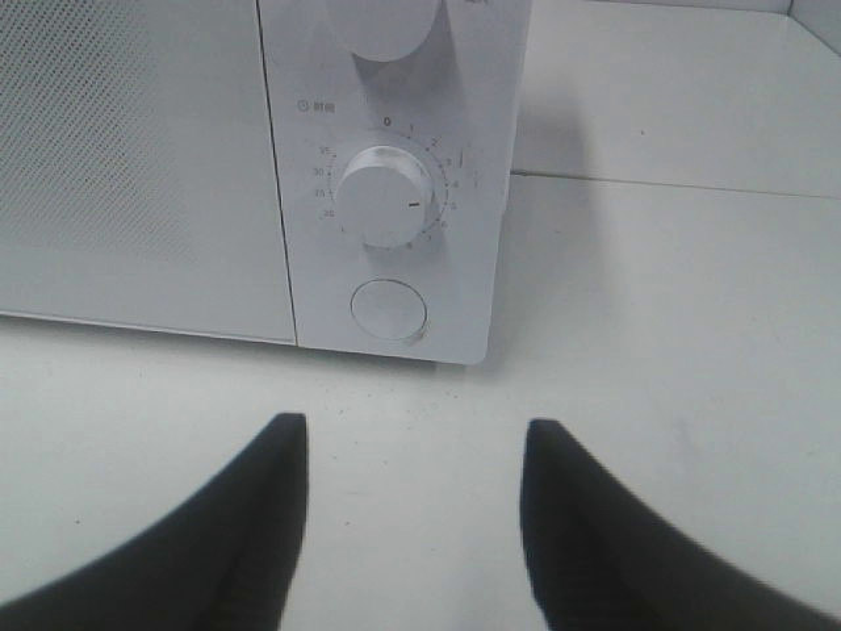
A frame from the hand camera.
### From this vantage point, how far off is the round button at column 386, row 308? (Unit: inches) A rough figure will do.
It's about 12 inches away.

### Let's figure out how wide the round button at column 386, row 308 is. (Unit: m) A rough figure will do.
Maybe 0.03 meters.

